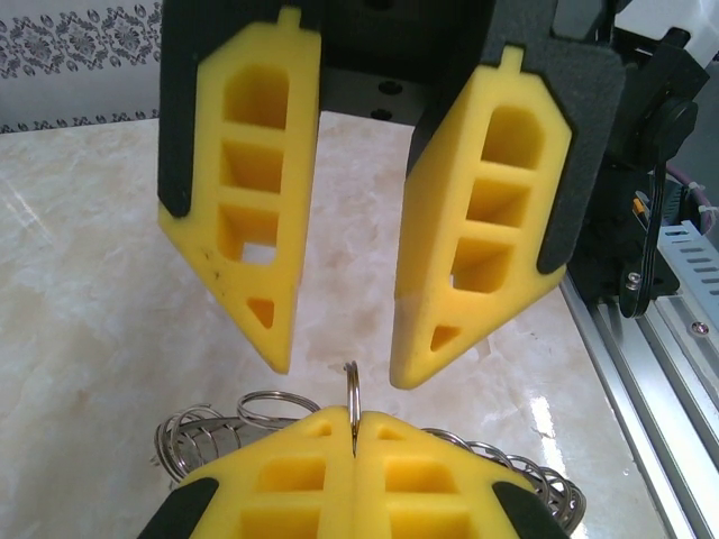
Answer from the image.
what depth is the point at (38,157) at
Answer:
20.7 inches
What depth does the camera see the point at (433,400) at?
Answer:
11.4 inches
Camera-to-point at (327,89) range?
Answer:
4.7 inches
